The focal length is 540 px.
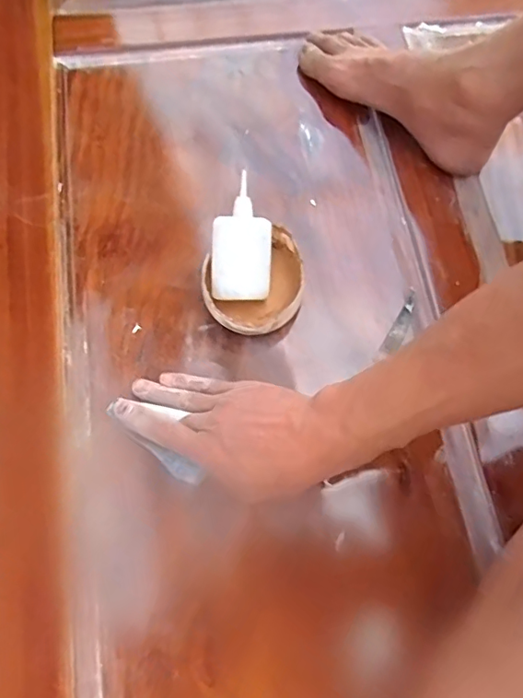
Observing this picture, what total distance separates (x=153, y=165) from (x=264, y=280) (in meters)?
0.195

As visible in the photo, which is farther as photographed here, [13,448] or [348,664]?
[13,448]

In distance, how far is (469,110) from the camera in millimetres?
499

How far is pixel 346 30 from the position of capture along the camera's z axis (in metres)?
0.663

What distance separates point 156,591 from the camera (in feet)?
1.352

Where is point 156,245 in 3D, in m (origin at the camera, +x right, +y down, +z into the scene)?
(-0.103, -0.102, 0.526)

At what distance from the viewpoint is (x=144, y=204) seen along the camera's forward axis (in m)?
0.545

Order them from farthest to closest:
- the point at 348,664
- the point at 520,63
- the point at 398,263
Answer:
1. the point at 398,263
2. the point at 520,63
3. the point at 348,664

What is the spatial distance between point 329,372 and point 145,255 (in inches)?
8.28

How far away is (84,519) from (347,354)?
0.263m

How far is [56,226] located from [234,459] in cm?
30.8

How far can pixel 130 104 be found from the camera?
0.598m

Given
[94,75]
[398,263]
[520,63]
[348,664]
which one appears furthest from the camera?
[94,75]

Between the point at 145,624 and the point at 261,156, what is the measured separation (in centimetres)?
45.3

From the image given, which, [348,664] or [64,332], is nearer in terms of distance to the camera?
[348,664]

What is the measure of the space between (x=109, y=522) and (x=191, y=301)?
20.6 cm

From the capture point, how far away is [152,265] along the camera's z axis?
0.516 m

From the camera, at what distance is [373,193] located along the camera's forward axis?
55.8 centimetres

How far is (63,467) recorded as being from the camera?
17.50 inches

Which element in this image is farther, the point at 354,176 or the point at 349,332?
the point at 354,176

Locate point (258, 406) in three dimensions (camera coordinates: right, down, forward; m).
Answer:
(-0.002, 0.044, 0.411)

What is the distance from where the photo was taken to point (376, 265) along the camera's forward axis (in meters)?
0.525

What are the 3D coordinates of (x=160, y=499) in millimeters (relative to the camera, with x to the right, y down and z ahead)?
(-82, 122, 435)
